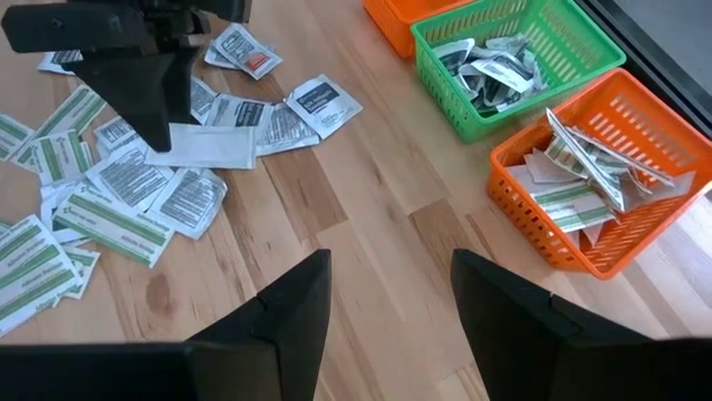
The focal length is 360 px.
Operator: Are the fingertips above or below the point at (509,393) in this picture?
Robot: above
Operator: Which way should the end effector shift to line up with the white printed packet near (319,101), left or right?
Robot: left
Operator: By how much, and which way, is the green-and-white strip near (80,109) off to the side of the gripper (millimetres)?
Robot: left by 266
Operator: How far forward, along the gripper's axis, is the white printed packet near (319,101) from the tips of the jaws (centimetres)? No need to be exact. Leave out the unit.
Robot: 25
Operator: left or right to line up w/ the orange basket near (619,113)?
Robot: right
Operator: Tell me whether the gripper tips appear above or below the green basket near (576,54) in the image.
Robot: below
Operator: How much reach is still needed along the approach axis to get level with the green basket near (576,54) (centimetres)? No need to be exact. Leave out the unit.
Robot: 26
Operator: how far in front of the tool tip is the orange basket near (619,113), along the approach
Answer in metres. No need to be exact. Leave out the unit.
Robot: 0.22
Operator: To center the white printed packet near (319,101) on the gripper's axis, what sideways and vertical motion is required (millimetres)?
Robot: left by 50; up by 24
